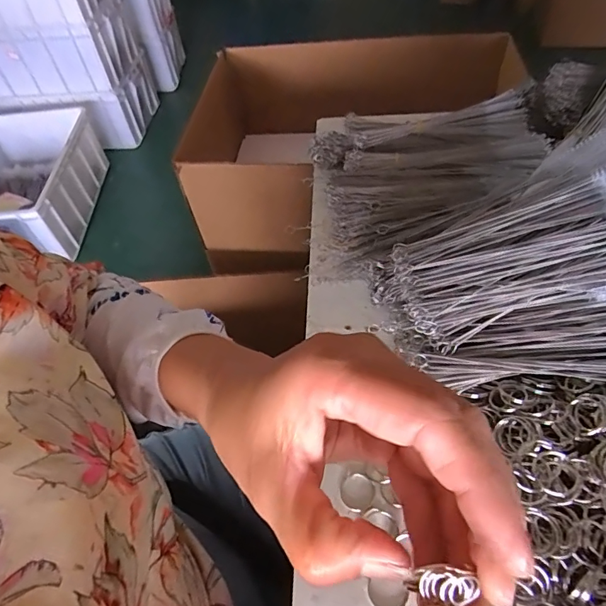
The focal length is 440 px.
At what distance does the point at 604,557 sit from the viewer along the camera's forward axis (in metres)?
0.252

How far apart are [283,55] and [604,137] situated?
84.3 cm

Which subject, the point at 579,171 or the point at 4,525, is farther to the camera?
the point at 579,171

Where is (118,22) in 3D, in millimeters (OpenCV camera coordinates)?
(-727, -1101, 1742)

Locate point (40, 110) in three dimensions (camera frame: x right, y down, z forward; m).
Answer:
(-1.047, -0.768, 1.767)

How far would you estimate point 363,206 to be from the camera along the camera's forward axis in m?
0.451

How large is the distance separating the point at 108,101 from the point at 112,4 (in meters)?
0.345

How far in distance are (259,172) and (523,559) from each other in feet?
2.168

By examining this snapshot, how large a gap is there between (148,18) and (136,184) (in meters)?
0.770

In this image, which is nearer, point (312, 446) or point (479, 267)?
point (312, 446)

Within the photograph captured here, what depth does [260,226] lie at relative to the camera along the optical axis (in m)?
0.794

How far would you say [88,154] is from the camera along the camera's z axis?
1.689 m

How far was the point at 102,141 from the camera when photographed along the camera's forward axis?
1.844 metres

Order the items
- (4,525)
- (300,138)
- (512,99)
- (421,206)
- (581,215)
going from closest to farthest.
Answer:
(4,525), (581,215), (421,206), (512,99), (300,138)

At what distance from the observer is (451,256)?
0.339 m

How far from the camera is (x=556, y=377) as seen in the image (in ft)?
0.993

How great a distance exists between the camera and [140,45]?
195.3 cm

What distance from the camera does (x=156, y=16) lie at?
2.039 metres

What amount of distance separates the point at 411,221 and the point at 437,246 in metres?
0.091

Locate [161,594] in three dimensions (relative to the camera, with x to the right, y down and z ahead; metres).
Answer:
(-0.076, 0.157, 0.238)

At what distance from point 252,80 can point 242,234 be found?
48.6 centimetres

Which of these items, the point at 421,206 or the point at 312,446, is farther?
the point at 421,206

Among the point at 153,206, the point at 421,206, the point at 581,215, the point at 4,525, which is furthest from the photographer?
the point at 153,206
